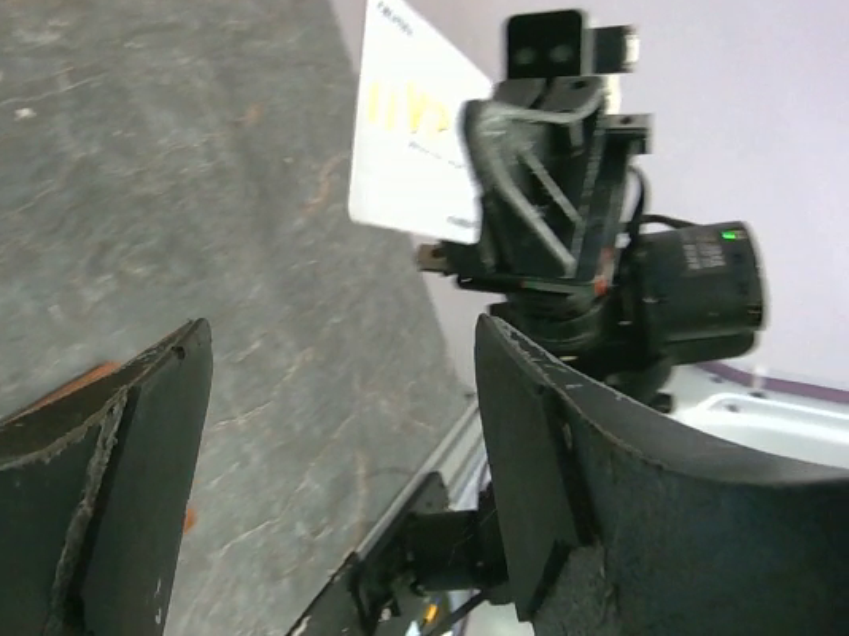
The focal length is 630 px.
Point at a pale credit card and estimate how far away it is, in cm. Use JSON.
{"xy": [412, 178], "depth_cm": 15.9}
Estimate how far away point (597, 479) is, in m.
0.077
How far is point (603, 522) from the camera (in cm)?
7.5
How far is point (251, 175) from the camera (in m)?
0.520
